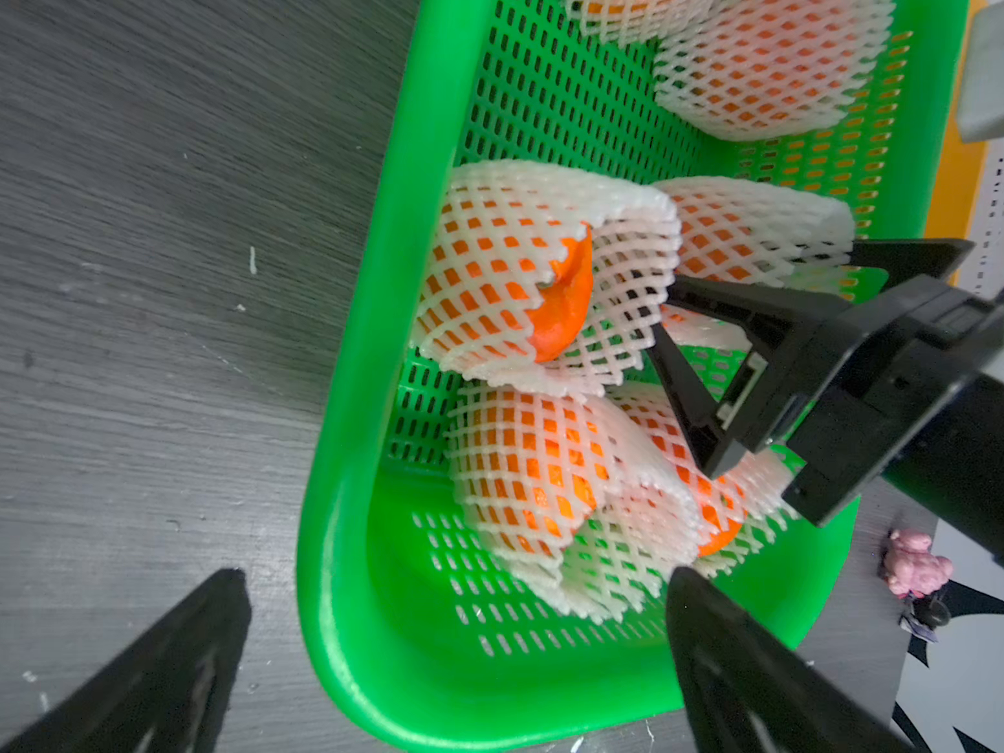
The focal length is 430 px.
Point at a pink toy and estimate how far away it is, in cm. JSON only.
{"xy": [915, 570], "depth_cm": 47.1}
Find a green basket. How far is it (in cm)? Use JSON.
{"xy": [449, 662], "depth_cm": 12.5}
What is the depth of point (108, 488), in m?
0.156
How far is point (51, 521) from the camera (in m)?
0.149
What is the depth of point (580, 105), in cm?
21.0
